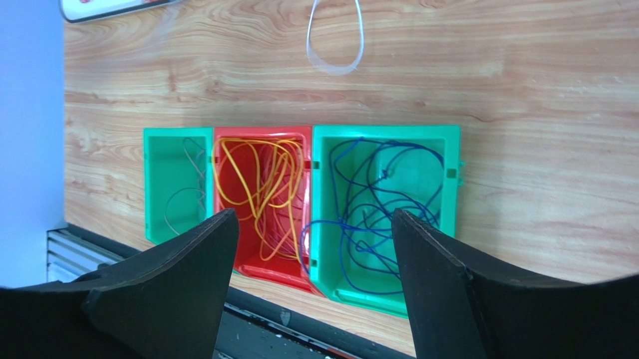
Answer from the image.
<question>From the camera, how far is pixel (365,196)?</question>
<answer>34.6 centimetres</answer>
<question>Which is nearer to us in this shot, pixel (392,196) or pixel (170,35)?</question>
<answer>pixel (392,196)</answer>
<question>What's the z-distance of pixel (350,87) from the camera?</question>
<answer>35.0 centimetres</answer>
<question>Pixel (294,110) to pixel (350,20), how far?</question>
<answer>11.6 centimetres</answer>
